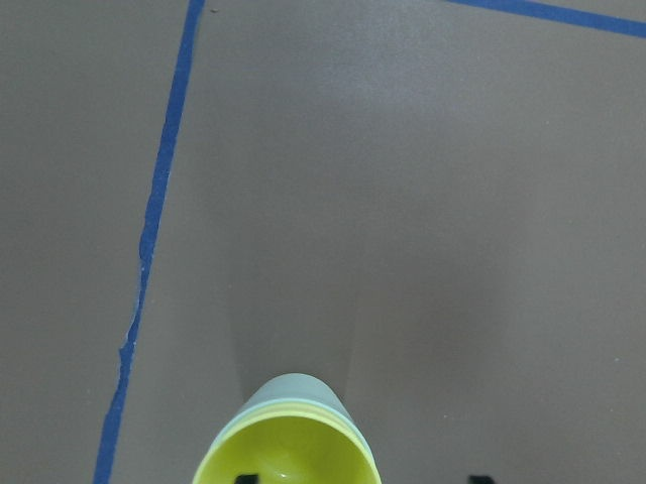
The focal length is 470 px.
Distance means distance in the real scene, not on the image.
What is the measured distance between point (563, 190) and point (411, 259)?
111 millimetres

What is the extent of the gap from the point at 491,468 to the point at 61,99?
35.8cm

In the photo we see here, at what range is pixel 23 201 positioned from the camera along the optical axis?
0.29m

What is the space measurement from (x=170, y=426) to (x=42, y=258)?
0.429 feet

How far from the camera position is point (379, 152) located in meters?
0.30

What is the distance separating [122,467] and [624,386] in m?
0.32

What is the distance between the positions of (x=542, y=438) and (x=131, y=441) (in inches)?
10.18

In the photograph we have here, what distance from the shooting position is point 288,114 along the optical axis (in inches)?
11.78

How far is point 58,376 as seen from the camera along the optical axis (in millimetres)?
287

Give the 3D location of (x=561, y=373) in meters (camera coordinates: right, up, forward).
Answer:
(0.152, -0.085, 0.297)

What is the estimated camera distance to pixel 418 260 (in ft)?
0.98

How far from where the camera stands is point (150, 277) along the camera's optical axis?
0.956 ft

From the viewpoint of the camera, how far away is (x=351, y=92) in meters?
0.30

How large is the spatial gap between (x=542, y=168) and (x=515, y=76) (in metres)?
0.06

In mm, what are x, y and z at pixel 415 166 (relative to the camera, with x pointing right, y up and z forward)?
(60, 48, 302)

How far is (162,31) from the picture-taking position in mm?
297

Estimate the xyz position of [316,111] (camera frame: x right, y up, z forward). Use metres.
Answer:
(-0.004, 0.083, 0.300)

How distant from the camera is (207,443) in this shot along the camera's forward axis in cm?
28.9
